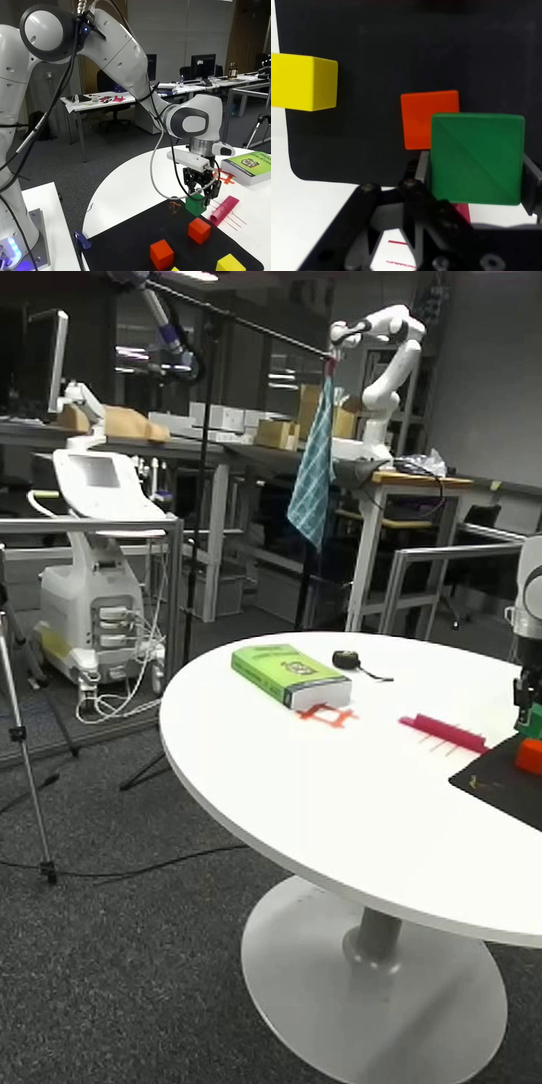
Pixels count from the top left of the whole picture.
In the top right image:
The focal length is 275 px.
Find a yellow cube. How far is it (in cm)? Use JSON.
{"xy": [288, 81], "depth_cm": 25.0}
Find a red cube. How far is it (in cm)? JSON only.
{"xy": [418, 120], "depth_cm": 24.0}
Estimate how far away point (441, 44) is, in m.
0.276
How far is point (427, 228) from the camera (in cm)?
9.5
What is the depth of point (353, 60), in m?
0.291
